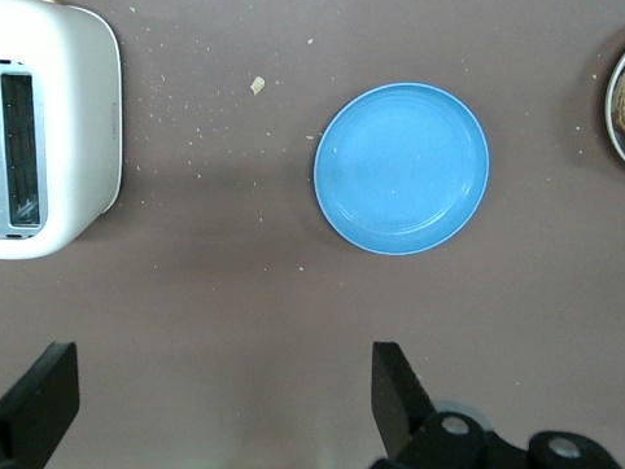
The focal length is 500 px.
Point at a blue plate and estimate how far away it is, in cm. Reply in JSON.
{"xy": [402, 163], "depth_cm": 57.7}
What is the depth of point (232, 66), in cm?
55.7
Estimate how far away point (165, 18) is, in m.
0.55
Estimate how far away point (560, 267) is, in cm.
61.3
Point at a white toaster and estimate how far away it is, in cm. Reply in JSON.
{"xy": [16, 132], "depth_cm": 43.7}
